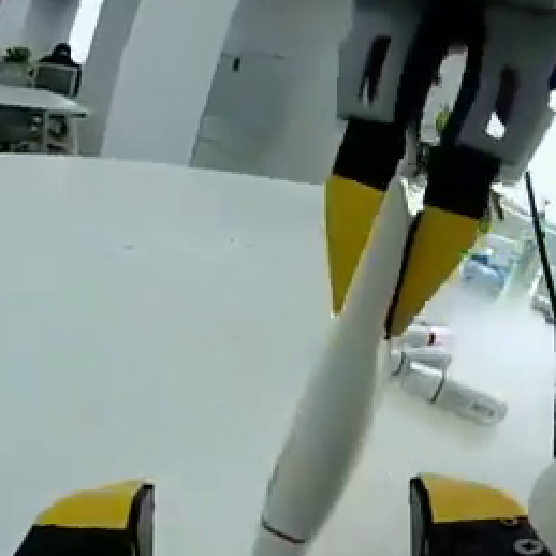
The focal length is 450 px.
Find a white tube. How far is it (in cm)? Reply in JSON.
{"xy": [325, 417], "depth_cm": 15.3}
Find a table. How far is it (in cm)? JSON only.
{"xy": [104, 271], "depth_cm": 52.0}
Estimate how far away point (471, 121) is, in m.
0.135
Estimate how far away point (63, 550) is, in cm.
6.7
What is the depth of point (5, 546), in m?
0.181
